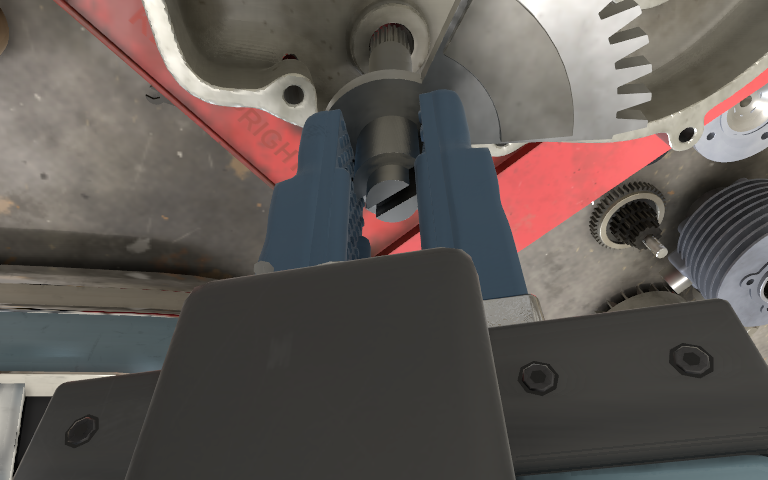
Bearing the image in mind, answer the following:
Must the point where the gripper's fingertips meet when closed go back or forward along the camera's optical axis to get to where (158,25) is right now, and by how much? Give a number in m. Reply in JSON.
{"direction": "forward", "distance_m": 0.019}

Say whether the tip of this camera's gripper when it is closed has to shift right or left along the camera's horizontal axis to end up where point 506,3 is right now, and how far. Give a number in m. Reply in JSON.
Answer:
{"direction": "right", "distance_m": 0.028}

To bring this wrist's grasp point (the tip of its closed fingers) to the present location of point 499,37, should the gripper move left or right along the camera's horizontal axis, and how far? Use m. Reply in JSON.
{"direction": "right", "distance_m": 0.027}

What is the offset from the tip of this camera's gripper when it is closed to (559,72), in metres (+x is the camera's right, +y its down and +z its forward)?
(0.044, -0.016, -0.012)

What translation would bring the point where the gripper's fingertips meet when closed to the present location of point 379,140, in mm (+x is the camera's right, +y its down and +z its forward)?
(-3, 1, -11)

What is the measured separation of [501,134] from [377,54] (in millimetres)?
67

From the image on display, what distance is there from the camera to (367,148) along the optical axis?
14.5 cm

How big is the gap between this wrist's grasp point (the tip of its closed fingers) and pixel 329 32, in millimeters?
89

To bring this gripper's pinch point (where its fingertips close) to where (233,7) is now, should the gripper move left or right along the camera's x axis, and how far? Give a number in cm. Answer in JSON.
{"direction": "left", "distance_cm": 5.8}

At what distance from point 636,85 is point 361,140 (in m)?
0.077

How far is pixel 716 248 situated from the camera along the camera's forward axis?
0.568 metres

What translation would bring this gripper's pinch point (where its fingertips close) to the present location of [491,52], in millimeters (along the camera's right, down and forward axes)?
(26, -21, -15)

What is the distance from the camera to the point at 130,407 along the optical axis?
0.252 ft

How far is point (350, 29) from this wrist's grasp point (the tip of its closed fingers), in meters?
0.088

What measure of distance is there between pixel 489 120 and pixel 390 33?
7.8 centimetres

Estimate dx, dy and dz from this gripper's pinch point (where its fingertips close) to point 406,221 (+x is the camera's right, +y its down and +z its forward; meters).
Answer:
(0.012, 0.015, 0.187)

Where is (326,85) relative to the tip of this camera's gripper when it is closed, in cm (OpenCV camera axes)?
(-2.5, -3.7, 7.2)

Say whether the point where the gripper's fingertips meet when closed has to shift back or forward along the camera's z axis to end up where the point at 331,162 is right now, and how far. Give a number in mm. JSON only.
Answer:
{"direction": "back", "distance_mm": 26}

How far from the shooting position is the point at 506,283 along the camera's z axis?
92mm

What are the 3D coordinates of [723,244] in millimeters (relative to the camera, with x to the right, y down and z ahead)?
(345, 5, 566)
